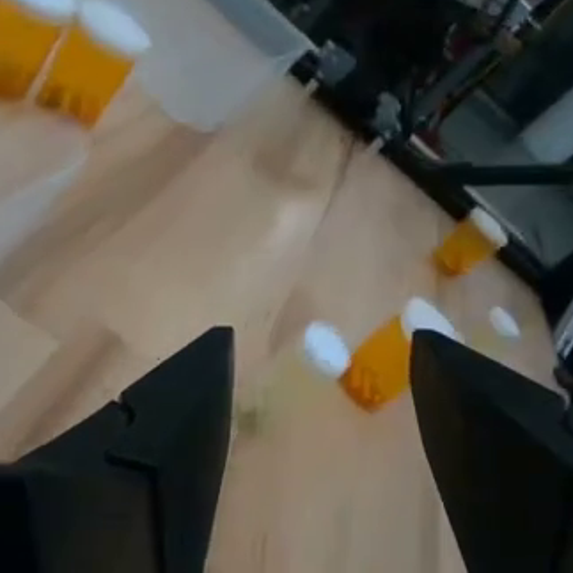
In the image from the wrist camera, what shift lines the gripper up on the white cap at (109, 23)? 11 cm to the left; 7 cm up
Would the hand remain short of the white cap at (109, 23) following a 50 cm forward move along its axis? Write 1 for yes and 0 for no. 0
